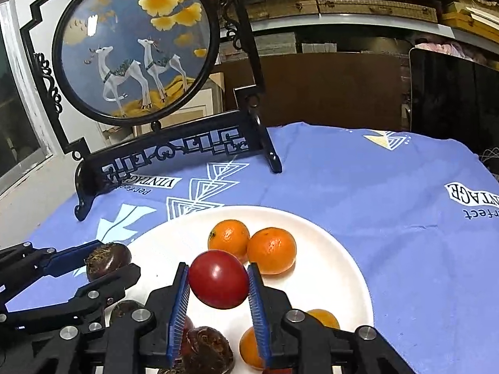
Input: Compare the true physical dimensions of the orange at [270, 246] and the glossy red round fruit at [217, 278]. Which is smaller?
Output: the glossy red round fruit
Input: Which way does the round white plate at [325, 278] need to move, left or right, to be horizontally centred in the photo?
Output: left
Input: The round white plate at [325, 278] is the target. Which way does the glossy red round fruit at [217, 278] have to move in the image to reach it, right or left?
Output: right
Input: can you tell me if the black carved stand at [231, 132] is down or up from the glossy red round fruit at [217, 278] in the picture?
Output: up
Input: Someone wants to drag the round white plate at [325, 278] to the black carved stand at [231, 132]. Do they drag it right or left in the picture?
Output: left
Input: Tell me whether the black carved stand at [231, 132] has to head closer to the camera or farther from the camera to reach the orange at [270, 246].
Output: closer
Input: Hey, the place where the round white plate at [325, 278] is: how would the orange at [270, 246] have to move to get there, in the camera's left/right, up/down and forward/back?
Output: right by 0.049 meters, down by 0.029 meters and back by 0.012 meters
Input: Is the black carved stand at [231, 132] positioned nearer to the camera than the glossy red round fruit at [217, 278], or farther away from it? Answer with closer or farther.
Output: farther
